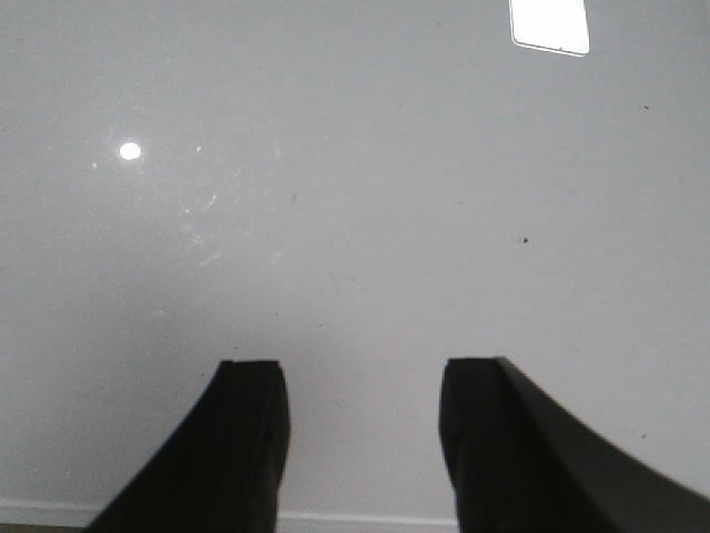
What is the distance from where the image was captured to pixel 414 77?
389 mm

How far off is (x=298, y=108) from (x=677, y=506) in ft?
1.086

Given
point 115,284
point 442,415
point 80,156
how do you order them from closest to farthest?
1. point 442,415
2. point 115,284
3. point 80,156

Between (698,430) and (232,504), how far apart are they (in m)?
0.344

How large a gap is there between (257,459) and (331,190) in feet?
0.892

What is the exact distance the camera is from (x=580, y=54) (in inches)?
16.87

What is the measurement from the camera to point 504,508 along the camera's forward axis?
0.078 meters

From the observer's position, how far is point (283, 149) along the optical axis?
0.348 metres

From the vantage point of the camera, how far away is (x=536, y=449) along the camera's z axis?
8.0cm

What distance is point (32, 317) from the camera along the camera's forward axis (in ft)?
0.935

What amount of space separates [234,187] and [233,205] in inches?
0.51

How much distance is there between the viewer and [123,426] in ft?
0.897

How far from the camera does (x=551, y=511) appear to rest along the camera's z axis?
0.073 m

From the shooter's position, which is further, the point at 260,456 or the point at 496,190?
the point at 496,190

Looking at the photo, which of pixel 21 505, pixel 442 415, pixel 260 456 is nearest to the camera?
pixel 260 456

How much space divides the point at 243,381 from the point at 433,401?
225 millimetres

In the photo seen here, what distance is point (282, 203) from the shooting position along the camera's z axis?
13.14 inches

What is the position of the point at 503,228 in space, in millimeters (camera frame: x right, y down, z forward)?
(98, -17, 355)

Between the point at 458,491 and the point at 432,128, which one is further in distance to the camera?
the point at 432,128

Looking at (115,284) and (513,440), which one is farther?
(115,284)

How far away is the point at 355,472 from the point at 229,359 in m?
0.089

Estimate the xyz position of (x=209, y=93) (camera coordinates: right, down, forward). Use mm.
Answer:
(-92, -103, 354)

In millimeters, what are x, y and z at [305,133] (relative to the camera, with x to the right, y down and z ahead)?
(-30, -78, 356)
